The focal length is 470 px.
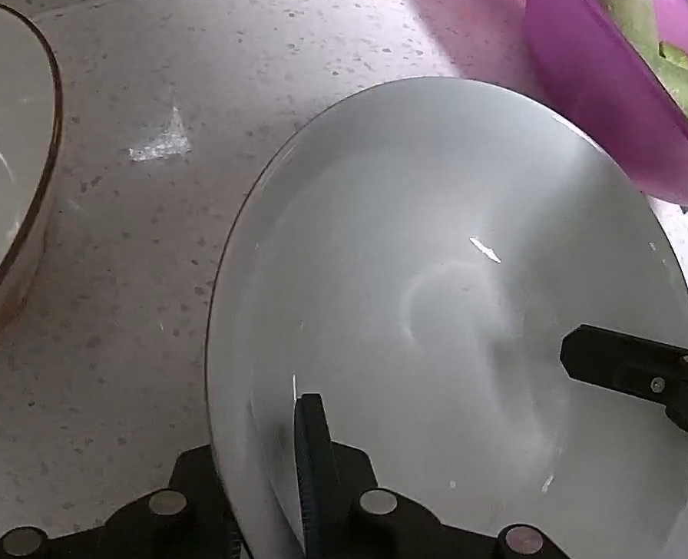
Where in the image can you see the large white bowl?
[448,290]

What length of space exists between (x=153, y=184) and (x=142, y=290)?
1.32 inches

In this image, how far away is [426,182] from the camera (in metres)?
0.15

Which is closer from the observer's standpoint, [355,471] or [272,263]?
[355,471]

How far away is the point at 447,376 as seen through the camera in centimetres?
15.4

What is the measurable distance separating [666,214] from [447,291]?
17.5 cm

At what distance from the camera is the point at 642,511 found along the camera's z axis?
13.0 cm

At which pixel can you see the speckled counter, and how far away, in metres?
[148, 229], 0.128 metres

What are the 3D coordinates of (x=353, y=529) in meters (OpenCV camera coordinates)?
(0.003, 0.042, 0.072)

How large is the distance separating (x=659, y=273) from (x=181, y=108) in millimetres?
181

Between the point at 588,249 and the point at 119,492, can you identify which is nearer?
the point at 119,492

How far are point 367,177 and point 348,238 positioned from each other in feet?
0.06

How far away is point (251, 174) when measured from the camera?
5.68 inches

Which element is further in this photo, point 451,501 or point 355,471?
point 451,501

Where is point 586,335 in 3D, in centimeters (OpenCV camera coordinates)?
(8.9, 1.9, 15.5)

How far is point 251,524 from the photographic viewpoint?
7.5 cm

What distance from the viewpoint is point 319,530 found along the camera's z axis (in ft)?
0.23

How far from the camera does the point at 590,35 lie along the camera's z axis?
168 mm

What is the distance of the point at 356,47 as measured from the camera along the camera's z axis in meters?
0.18
